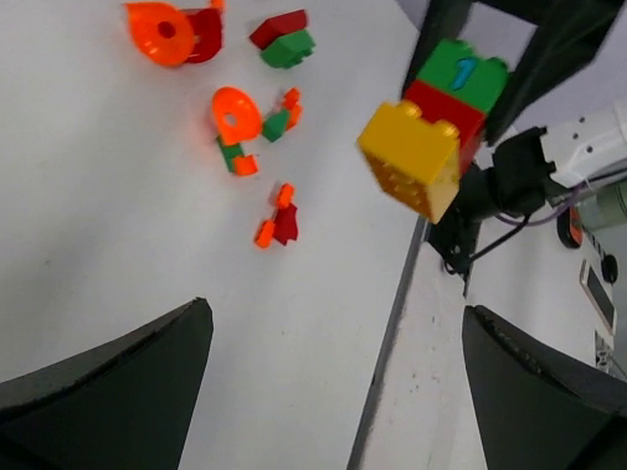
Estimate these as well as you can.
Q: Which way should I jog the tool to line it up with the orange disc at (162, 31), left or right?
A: Hmm, left.
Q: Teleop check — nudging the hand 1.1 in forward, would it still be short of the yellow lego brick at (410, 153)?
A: Yes
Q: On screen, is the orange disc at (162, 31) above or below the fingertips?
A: The orange disc at (162, 31) appears above the fingertips in the frame.
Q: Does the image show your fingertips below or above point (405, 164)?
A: In the image, the fingertips are below point (405, 164).
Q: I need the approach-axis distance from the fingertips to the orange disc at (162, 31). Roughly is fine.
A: It's 12 in.
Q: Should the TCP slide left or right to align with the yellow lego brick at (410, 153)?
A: That's right.
